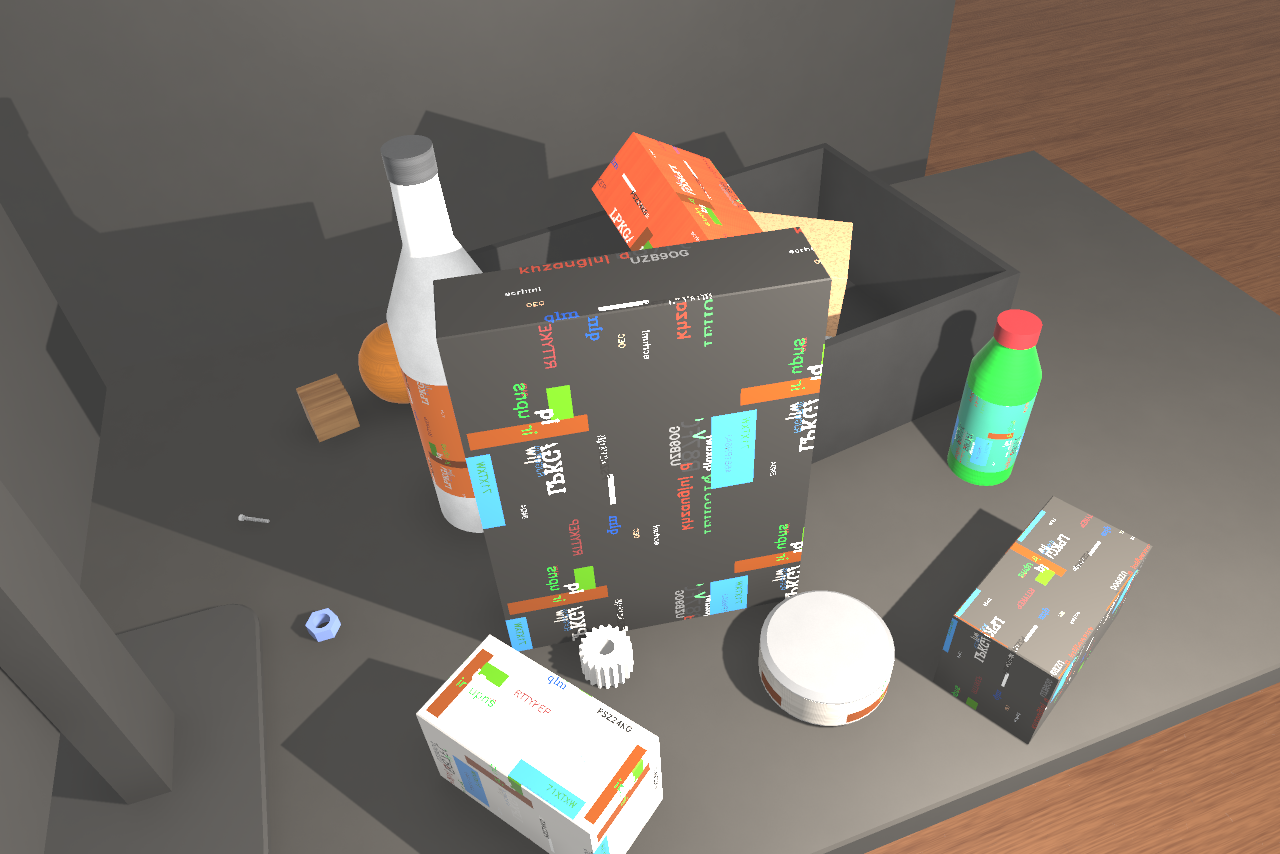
Input: What is the depth value of the box at <543, 753>? Round it.
Output: 51 centimetres
Input: What is the depth value of point <871, 0>? Round it.
Output: 116 centimetres
Input: What is the depth value of point <914, 362>? Round it.
Output: 74 centimetres
Input: What is the depth value of the can at <825, 657>? Round it.
Output: 59 centimetres
Input: What is the depth value of the cube at <328, 407>? Round it.
Output: 79 centimetres
Input: What is the depth value of point <1033, 334>? Round it.
Output: 65 centimetres
